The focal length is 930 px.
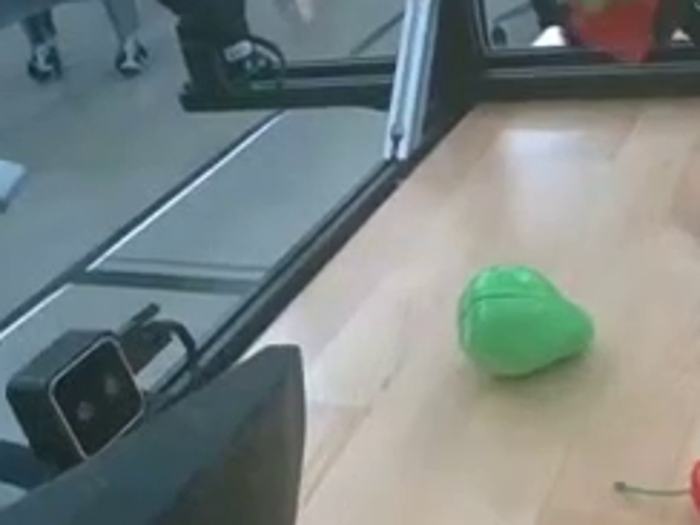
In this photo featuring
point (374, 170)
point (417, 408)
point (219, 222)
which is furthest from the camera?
point (219, 222)

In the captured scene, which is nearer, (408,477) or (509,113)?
(408,477)

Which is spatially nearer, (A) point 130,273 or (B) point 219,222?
(A) point 130,273

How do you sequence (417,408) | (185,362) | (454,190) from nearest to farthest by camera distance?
(417,408), (185,362), (454,190)

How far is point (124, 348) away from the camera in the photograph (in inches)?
17.40

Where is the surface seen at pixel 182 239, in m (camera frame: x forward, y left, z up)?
(2.755, 0.478, 0.068)

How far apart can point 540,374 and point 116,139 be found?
3.494m

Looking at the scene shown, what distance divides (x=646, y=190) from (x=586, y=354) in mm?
169

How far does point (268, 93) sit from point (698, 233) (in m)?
0.459

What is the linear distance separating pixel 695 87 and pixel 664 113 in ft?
0.115

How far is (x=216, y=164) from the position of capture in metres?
3.272

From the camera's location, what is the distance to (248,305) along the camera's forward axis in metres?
0.534

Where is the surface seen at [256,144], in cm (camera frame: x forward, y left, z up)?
(338.8, 32.5, 42.3)

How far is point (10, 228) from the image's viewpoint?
3.138 metres

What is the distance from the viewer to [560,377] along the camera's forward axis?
41.3 cm

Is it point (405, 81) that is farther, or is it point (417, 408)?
point (405, 81)

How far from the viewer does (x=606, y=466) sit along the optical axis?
357 millimetres

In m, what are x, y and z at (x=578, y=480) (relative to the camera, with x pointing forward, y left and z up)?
(0.355, -0.089, -0.085)

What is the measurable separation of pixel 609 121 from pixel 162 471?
631 millimetres

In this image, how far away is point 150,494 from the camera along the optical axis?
7.0 centimetres

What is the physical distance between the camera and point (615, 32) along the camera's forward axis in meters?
0.320

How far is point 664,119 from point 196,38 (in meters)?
0.426

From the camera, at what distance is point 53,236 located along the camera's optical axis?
2985 millimetres
